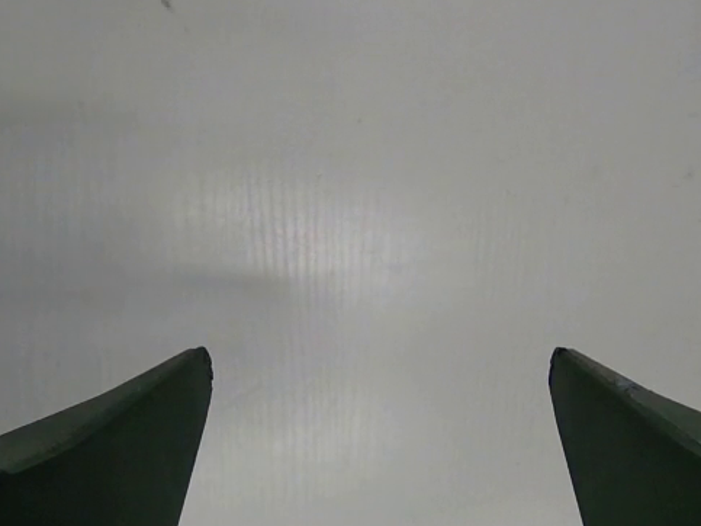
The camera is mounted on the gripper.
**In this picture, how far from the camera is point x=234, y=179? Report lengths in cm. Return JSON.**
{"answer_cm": 23.7}

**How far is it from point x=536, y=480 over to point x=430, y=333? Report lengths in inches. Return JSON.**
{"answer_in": 4.5}

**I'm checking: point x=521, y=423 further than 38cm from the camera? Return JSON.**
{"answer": false}

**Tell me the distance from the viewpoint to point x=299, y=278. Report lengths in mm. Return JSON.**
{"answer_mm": 249}

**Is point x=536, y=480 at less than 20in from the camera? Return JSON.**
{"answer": true}

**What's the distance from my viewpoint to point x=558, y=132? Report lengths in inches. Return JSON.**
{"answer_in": 11.5}

